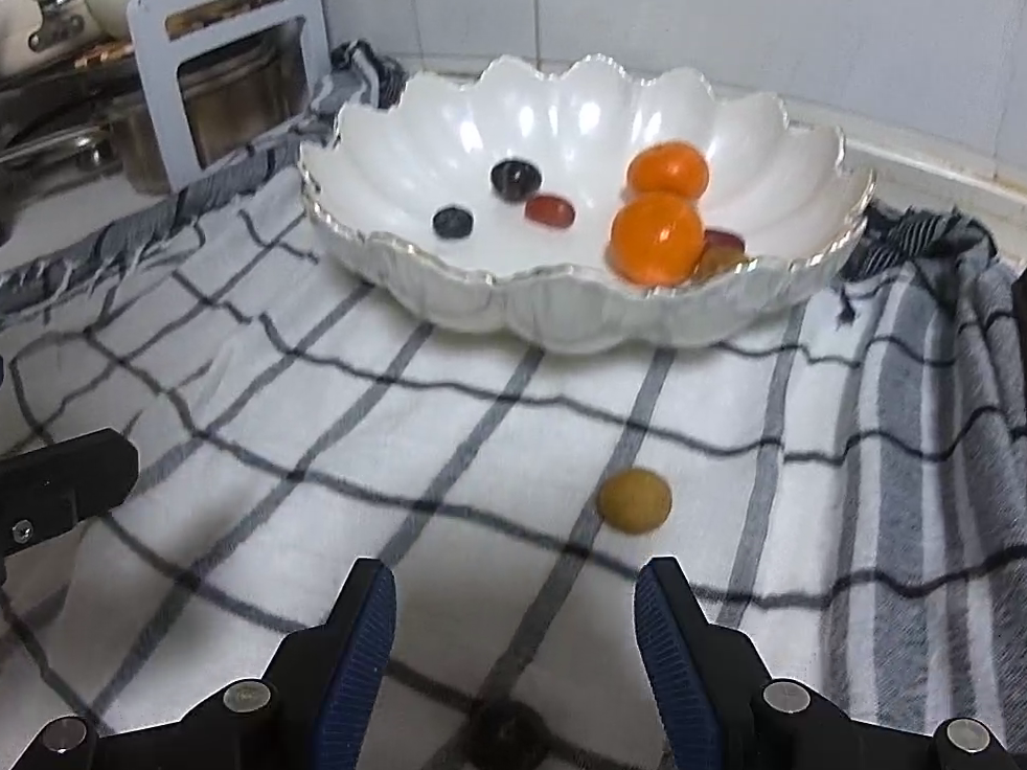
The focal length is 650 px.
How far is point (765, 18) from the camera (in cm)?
34.7
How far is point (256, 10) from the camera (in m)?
0.393
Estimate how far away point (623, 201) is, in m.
0.366
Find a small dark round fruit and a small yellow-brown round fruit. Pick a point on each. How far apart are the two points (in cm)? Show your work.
Small dark round fruit: pixel (506, 738), depth ≈ 14.9 cm
Small yellow-brown round fruit: pixel (634, 499), depth ≈ 20.1 cm
Gap in the image plane ≈ 6.8 cm
Depth gap = 20.1 − 14.9 = 5.2 cm
Straight-line distance = √(gap in the image plane² + depth gap²) = √(6.8² + 5.2²) = 8.6 cm
